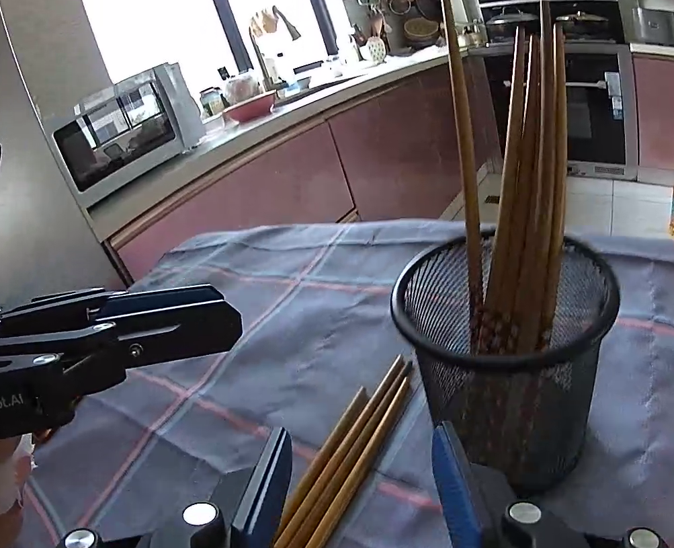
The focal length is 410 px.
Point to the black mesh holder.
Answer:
(505, 364)

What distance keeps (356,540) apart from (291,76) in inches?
72.18

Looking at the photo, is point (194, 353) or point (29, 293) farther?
point (29, 293)

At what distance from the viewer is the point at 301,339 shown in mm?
320

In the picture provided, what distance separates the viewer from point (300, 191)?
3.661 feet

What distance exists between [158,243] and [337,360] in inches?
25.02

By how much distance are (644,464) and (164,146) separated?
3.535 feet

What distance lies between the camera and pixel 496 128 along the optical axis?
221.3 centimetres

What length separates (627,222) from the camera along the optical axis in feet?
5.156

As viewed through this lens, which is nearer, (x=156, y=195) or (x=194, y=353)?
(x=194, y=353)

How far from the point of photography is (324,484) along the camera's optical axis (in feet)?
0.655

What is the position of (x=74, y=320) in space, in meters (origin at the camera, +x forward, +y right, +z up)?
(0.159, -0.120, -0.016)

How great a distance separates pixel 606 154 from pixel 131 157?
7.434ft

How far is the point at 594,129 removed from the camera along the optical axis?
6.128ft

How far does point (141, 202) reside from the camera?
0.763m

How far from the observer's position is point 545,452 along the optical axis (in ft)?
0.480

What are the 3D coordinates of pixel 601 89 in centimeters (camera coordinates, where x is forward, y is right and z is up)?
(170.5, 136.1, 104.3)

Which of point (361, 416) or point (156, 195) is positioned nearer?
point (361, 416)
